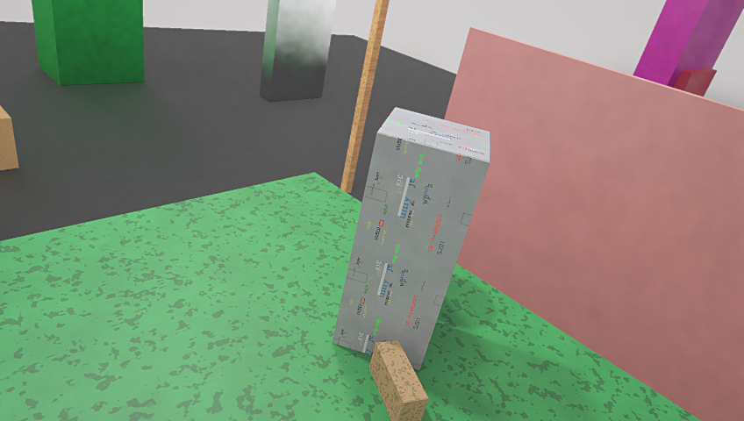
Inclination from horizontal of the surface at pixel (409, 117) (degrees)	0°
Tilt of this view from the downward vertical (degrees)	62°
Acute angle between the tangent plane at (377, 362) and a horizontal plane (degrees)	90°
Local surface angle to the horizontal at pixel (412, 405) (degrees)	89°
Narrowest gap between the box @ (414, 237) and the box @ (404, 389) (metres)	0.004 meters
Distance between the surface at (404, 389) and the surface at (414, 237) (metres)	0.117 meters
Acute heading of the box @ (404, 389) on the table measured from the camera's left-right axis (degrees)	70°
